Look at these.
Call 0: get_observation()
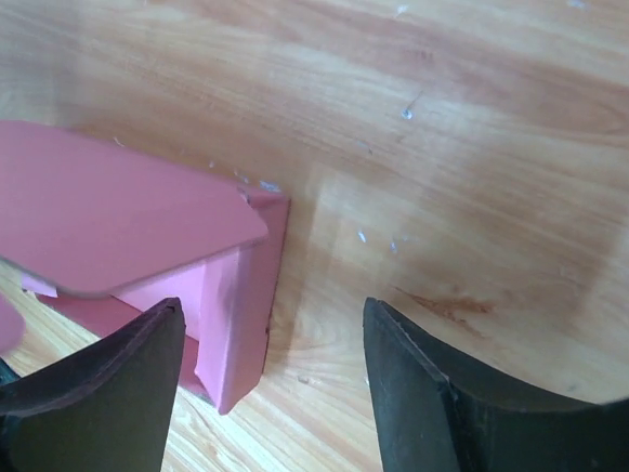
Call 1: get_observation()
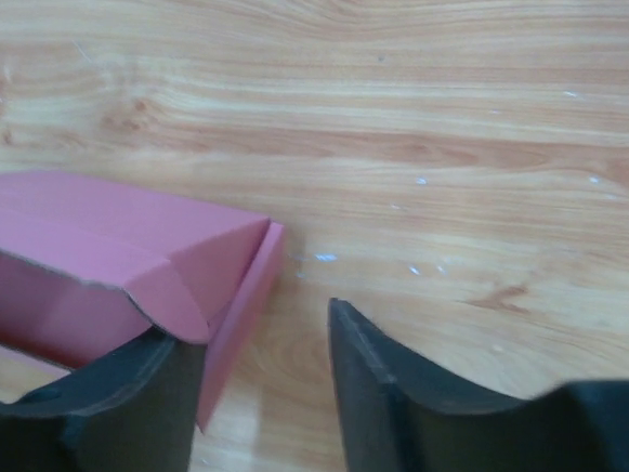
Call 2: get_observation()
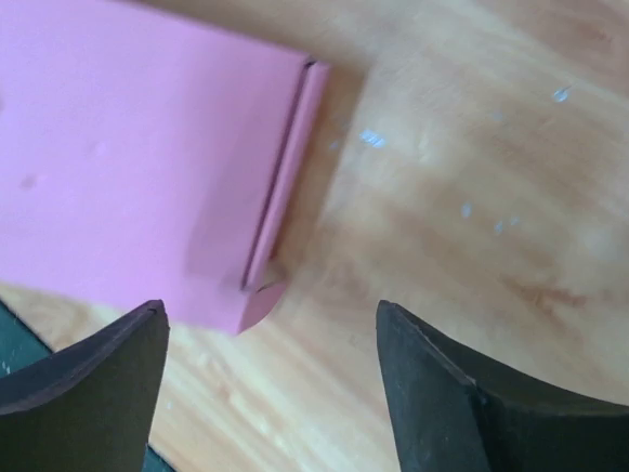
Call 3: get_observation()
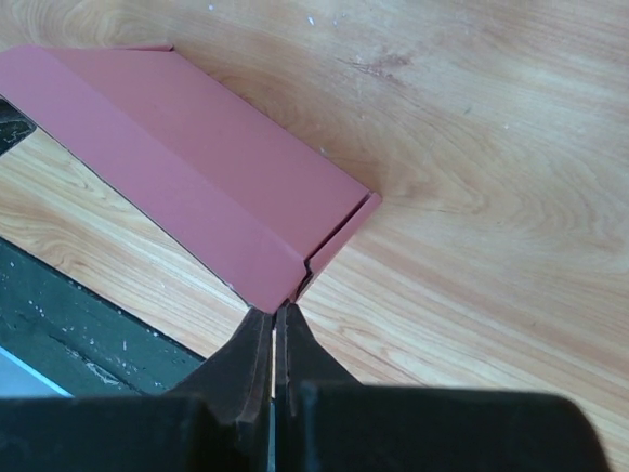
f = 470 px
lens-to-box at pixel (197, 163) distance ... 15.6 cm
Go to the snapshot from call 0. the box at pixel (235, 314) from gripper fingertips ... 1.3 cm
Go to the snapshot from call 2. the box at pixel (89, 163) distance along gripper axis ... 3.8 cm
